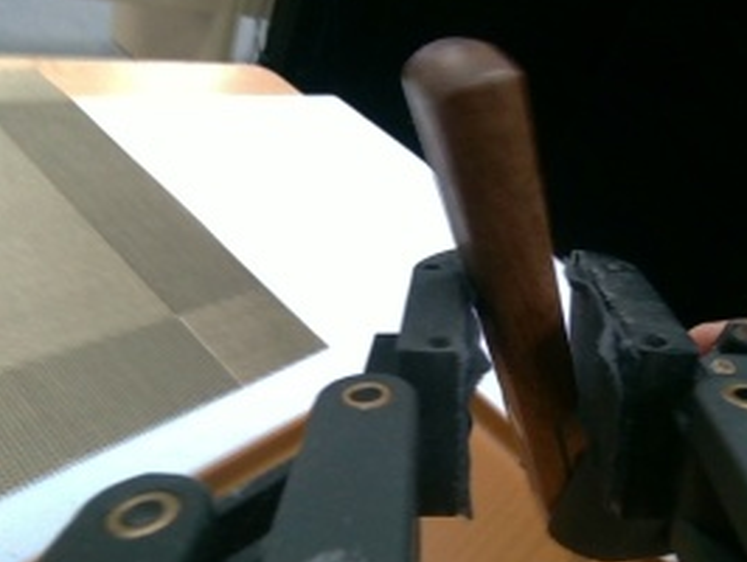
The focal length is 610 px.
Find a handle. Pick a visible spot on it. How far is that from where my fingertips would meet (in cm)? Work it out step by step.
Where the fingertips would meet: pixel (511, 306), depth ~ 11.2 cm
Handle: pixel (464, 82), depth ~ 9.2 cm
Forward = object depth - fingertip depth = 9.2 - 11.2 = -2.0 cm
Right of the fingertips ~ -0.9 cm
Down from the fingertips ~ -3.4 cm
Straight-line distance = sqrt(forward**2 + right**2 + down**2) = sqrt((-2.0)**2 + (-0.9)**2 + (-3.4)**2) = 4.0 cm
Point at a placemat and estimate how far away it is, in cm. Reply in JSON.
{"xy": [65, 316], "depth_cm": 26.1}
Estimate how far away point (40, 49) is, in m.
1.83
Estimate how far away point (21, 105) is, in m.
0.37
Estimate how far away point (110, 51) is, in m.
2.00
